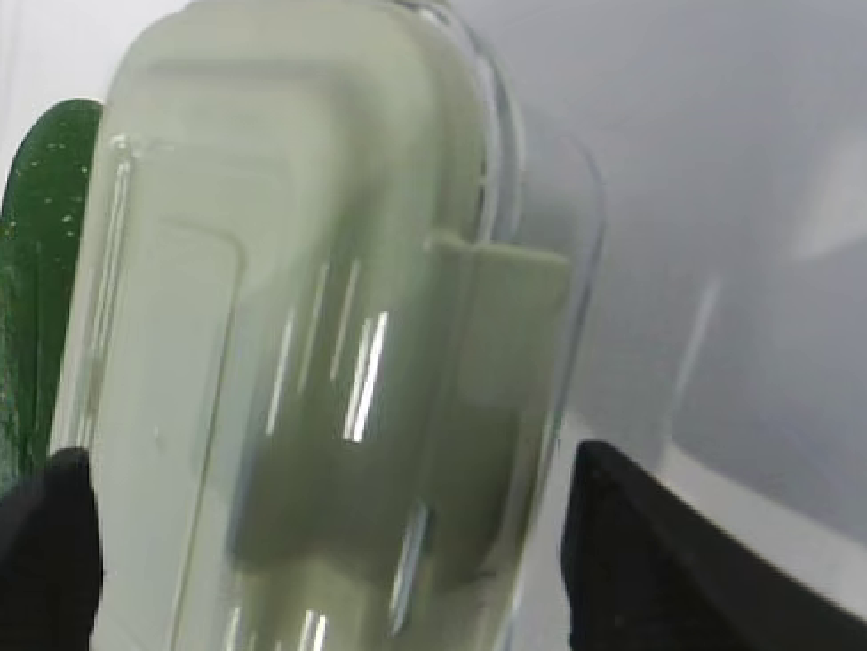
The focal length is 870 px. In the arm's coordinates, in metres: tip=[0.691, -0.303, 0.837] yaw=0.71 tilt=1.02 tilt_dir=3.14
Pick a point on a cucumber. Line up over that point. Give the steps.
Cucumber: pixel (43, 201)
Going straight down, the gripper lands at: (326, 504)
Gap right in the image ≈ -0.147 m
Gap up in the image ≈ 0.081 m
Image right, in the arm's axes = (cos(yaw), sin(yaw)) = (cos(0.71), sin(0.71)) = (0.758, 0.652)
Image up, in the arm's axes = (-sin(yaw), cos(yaw)) = (-0.652, 0.758)
Move = gap right × image right + gap up × image up = -0.147 × (0.758, 0.652) + 0.081 × (-0.652, 0.758) = (-0.164, -0.034) m
Target = tip + move = (0.691, -0.303) + (-0.164, -0.034) = (0.527, -0.337) m
Length of the move = √((-0.164)² + (-0.034)²) = 0.167 m
Lined up before moving (within 0.02 m)? 0.167 ≥ 0.02, so no
